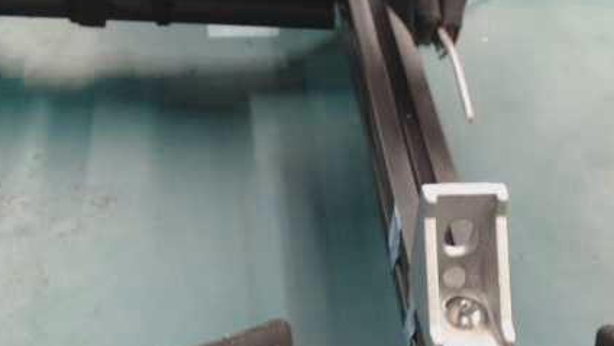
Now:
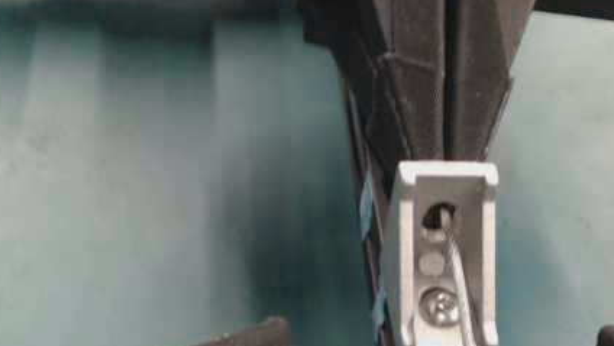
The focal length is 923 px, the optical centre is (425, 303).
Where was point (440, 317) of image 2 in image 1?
[464, 321]
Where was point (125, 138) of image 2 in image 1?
[176, 197]
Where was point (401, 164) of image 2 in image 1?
[424, 186]
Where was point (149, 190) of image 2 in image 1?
[200, 239]
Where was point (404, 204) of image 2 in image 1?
[428, 221]
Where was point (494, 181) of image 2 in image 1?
[504, 197]
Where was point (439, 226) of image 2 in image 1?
[459, 243]
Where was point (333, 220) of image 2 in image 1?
[364, 259]
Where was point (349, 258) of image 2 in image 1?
[380, 290]
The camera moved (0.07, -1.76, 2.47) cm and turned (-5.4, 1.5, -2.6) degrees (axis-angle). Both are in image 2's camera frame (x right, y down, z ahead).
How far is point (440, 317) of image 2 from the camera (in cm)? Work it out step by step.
Same point in image 1: (464, 321)
Lens distortion: small
Corrected for the turn = (464, 321) rotated by (5.4, -1.5, 2.6) degrees = (441, 235)
Shift in y = 235 - 317 = -82 px
Pixels from centre = 235 - 303 = -68 px
Depth = (focal length * move down - pixels from centre * move ahead) / shift = (923 * (-1.76) - (-68) * 2.47) / (-82) = (-1624.48 - (-167.96)) / (-82) = -1456.52 / (-82) = 17.8 cm
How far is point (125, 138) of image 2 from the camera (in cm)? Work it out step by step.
Same point in image 1: (176, 197)
Lens distortion: small
Corrected for the turn = (176, 197) rotated by (5.4, -1.5, 2.6) degrees = (153, 94)
Shift in y = 94 - 138 = -44 px
Pixels from centre = 94 - 303 = -209 px
Depth = (focal length * move down - pixels from centre * move ahead) / shift = (923 * (-1.76) - (-209) * 2.47) / (-44) = (-1624.48 - (-516.23)) / (-44) = -1108.25 / (-44) = 25.2 cm
